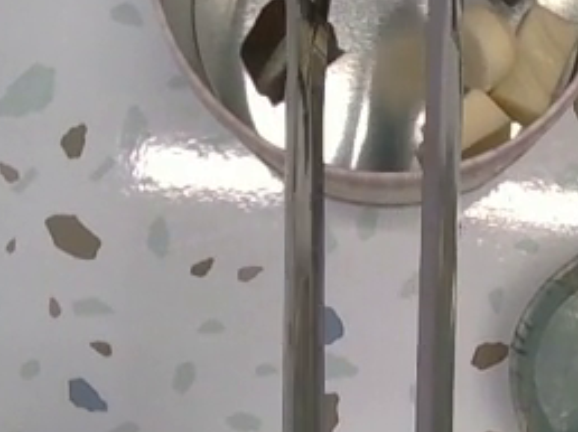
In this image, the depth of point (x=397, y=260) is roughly 30.2 cm.
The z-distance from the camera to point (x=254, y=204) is 31.1 cm.
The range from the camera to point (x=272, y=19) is 28.3 cm.
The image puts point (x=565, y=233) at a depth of 29.5 cm.
